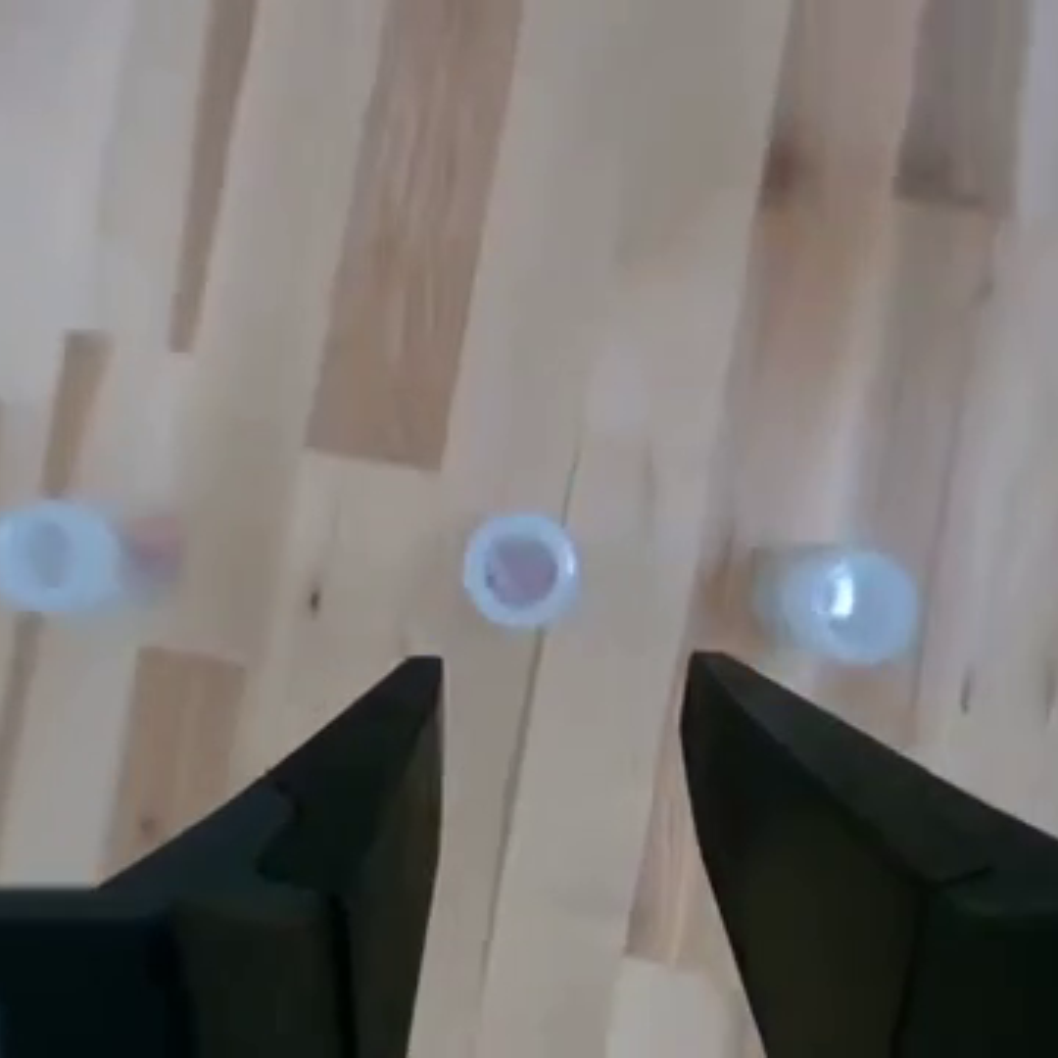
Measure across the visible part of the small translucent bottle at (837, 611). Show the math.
Actual size ≈ 3.1 cm
Edge pixels: (837, 548), (837, 662)
Size in the image = 662 − 548 = 114 px
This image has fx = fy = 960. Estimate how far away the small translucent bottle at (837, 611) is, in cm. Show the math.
Depth = focal length × actual size / size in the image = 960 × 3.1 / 114 = 26.1 cm
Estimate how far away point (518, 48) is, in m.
0.321
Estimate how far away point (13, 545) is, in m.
0.264
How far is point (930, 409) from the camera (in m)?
0.312
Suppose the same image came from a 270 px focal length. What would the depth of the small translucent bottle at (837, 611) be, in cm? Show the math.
Depth = focal length × actual size / size in the image = 270 × 3.1 / 114 = 7.3 cm
